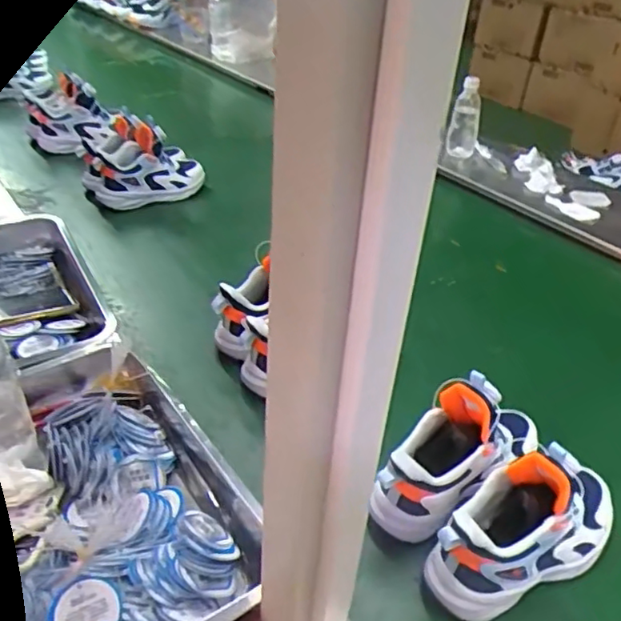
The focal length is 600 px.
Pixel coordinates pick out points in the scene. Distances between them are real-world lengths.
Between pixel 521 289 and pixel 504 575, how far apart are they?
1.860ft

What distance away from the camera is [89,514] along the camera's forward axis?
21.12 inches

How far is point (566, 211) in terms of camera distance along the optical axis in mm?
1171

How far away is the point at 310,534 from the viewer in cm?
41.4

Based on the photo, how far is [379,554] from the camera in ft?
1.89

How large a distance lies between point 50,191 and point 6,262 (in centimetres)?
31.1

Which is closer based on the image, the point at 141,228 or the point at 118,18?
the point at 141,228

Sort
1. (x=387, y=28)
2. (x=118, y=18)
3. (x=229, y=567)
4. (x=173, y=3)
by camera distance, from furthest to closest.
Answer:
(x=118, y=18), (x=173, y=3), (x=229, y=567), (x=387, y=28)

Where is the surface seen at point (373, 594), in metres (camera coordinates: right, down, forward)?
(0.056, 0.255, 0.541)

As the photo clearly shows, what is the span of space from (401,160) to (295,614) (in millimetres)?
358

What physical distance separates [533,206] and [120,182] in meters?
0.79

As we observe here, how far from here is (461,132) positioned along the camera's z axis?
130.6 cm

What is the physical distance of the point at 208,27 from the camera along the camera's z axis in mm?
1825

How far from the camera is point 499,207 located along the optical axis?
1.23 meters

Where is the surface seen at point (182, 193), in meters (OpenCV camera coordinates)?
(-0.236, -0.217, 1.114)

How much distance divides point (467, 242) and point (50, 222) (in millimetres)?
709

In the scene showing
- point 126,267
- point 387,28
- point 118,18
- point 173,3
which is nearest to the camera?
point 387,28

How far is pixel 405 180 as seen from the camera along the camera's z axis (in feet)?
0.73

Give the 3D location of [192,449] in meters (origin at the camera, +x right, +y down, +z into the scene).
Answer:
(-0.115, 0.135, 0.588)

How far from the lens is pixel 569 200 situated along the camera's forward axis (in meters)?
1.19

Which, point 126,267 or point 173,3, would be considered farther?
point 173,3

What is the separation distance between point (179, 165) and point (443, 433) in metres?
0.74

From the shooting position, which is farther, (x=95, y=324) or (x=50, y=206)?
(x=50, y=206)
